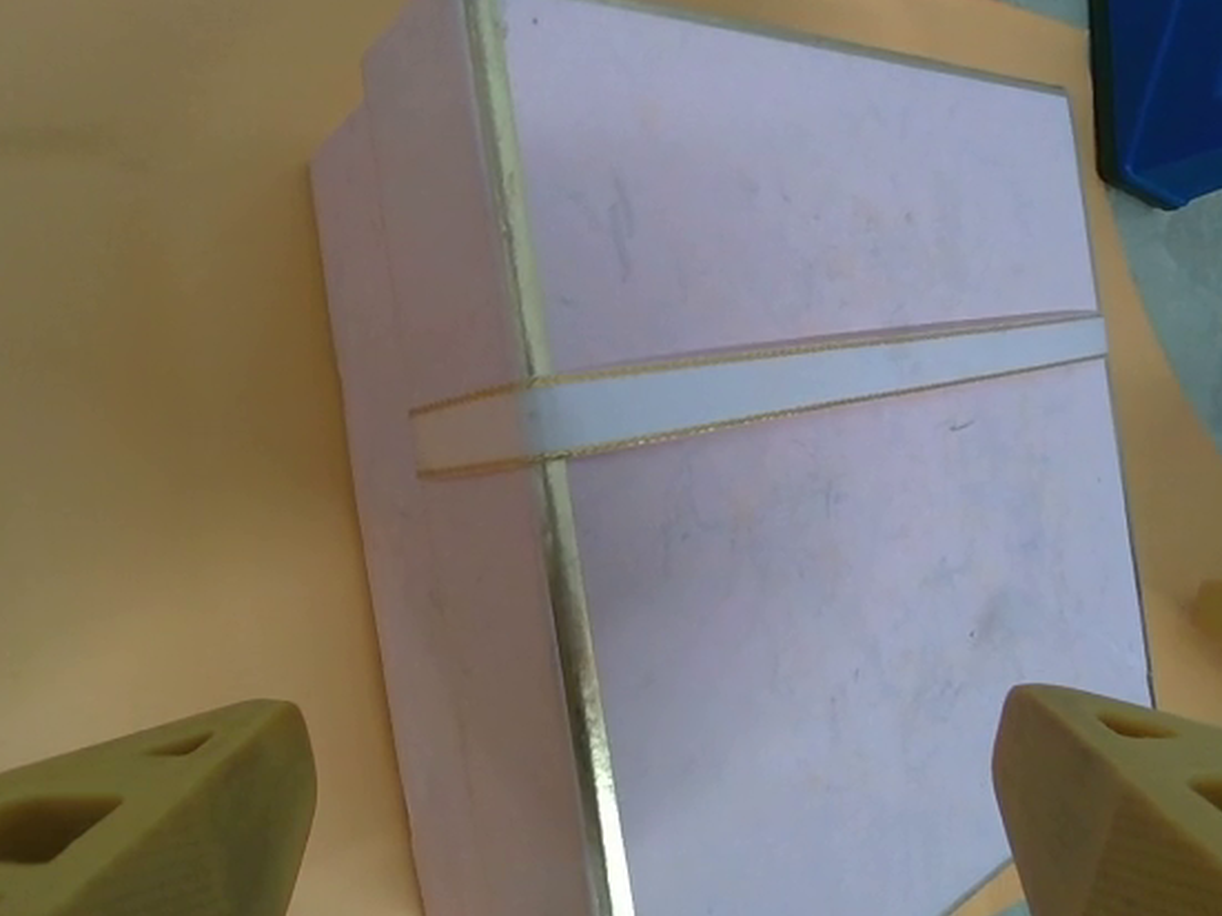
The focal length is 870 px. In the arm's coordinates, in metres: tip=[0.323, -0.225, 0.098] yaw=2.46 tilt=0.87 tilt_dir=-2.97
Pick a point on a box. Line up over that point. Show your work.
Box: at (803, 553)
Going straight down, the gripper lands at: (572, 708)
Gap right in the image ≈ 0.038 m
Gap up in the image ≈ 0.019 m
Image right, in the arm's axes = (cos(yaw), sin(yaw)) = (cos(2.46), sin(2.46)) = (-0.777, 0.630)
Image up, in the arm's axes = (-sin(yaw), cos(yaw)) = (-0.630, -0.777)
Move = gap right · image right + gap up · image up = 0.038 · (-0.777, 0.630) + 0.019 · (-0.630, -0.777) = (-0.041, 0.009) m
Target = tip + move = (0.323, -0.225) + (-0.041, 0.009) = (0.282, -0.216) m
Length of the move = √((-0.041)² + 0.009²) = 0.042 m
Lined up to begin with (within 0.02 m)? 0.042 ≥ 0.02, so no
